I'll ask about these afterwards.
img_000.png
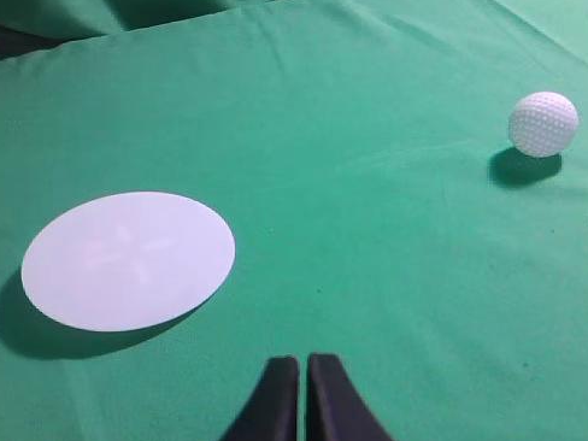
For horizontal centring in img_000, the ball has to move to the left.
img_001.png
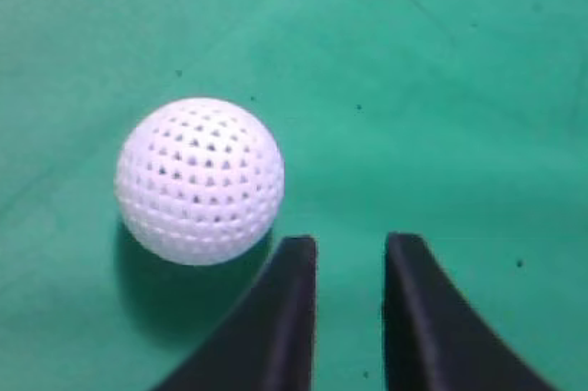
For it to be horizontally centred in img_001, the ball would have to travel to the right.
